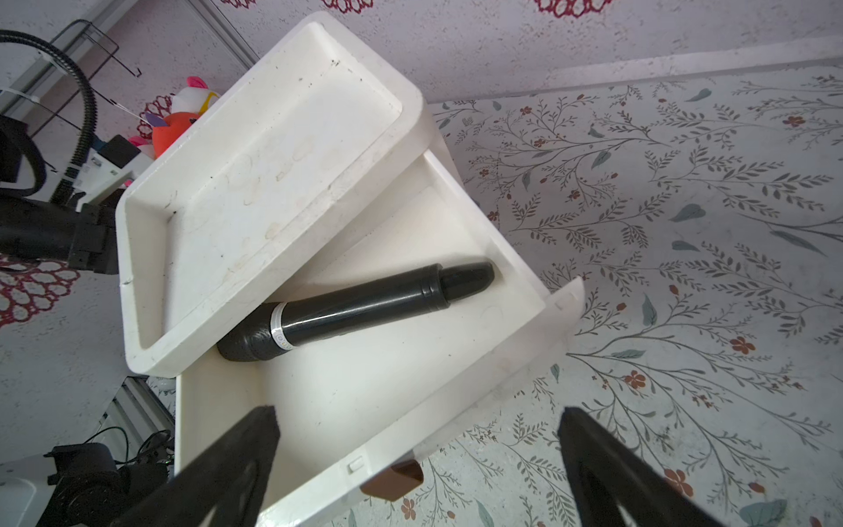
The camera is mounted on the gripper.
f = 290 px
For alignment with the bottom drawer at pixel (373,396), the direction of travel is left.
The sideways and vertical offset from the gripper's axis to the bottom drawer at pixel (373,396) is 3.4 centimeters to the left and 9.3 centimeters down.
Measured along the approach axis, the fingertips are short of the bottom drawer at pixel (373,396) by 8.8 centimeters.
